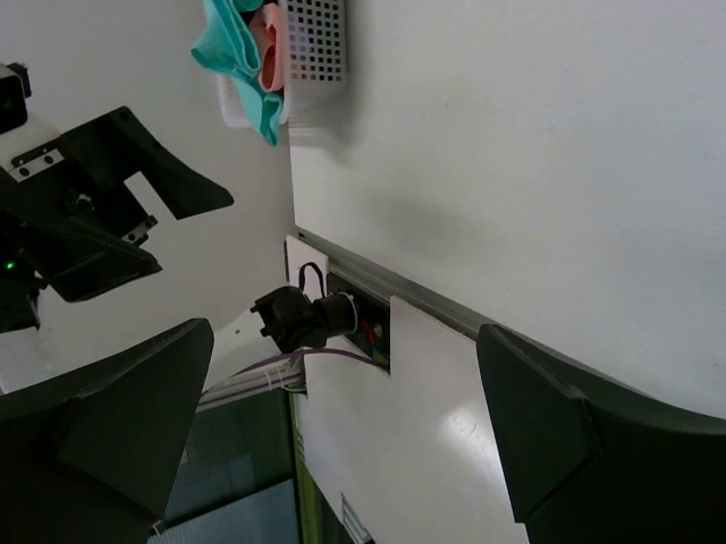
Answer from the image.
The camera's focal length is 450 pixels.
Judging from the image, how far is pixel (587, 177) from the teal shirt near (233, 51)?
approximately 43.5 centimeters

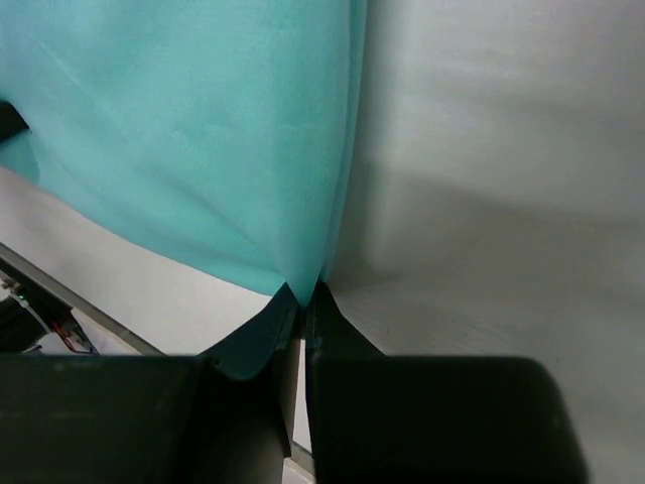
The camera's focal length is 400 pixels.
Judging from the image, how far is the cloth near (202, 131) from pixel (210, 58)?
approximately 2.7 centimeters

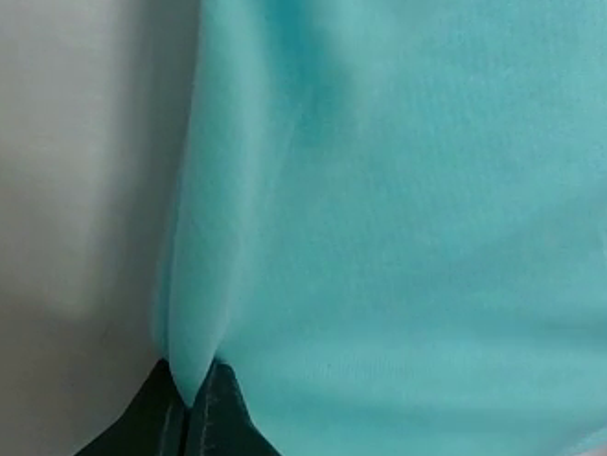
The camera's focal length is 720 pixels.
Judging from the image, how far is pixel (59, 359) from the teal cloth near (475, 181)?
approximately 9.2 centimeters

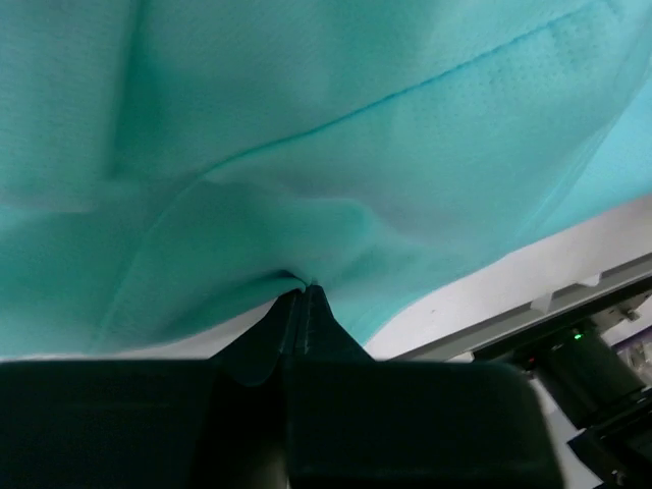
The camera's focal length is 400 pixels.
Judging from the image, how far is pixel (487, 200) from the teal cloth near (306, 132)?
approximately 7.6 centimeters

